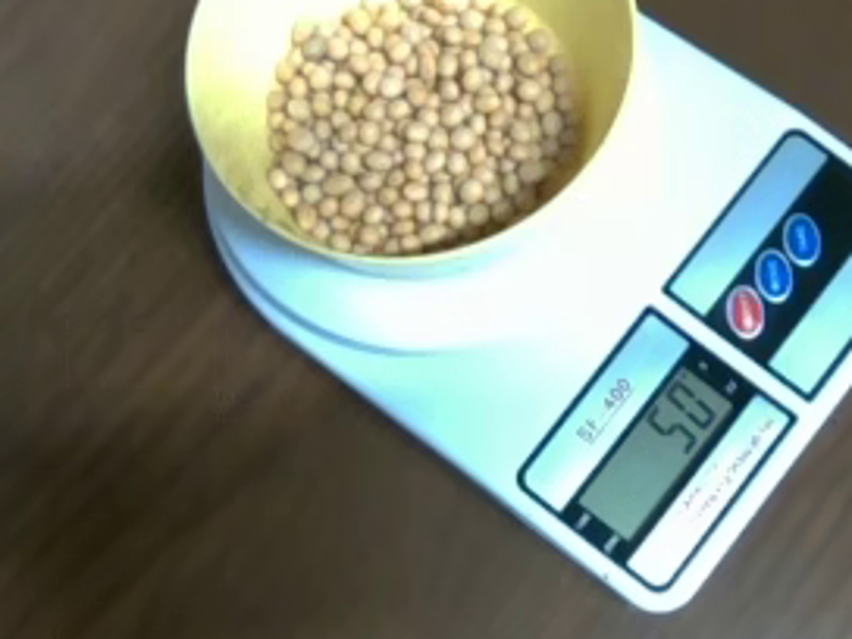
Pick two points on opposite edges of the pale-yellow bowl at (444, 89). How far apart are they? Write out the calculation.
True span ≈ 11.6 cm
Opposite edges: (189, 89), (628, 89)
Span in pixels = 628 − 189 = 439 px
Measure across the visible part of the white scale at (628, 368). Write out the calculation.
True span ≈ 15.0 cm
Opposite edges: (414, 431), (700, 54)
Span in pixels = √((700 − 414)² + (431 − 54)²) = 473 px
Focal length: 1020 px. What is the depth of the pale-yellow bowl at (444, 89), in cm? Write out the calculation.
Depth = focal length × true span / span in pixels = 1020 × 11.6 / 439 = 27.0 cm
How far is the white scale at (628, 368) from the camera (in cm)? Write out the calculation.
Depth = focal length × true span / span in pixels = 1020 × 15.0 / 473 = 32.3 cm
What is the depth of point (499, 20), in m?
0.30
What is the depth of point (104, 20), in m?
0.37
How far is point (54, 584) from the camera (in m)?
0.33
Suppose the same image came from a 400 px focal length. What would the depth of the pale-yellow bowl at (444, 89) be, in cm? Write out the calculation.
Depth = focal length × true span / span in pixels = 400 × 11.6 / 439 = 10.6 cm
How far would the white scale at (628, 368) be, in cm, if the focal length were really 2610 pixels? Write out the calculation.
Depth = focal length × true span / span in pixels = 2610 × 15.0 / 473 = 82.8 cm
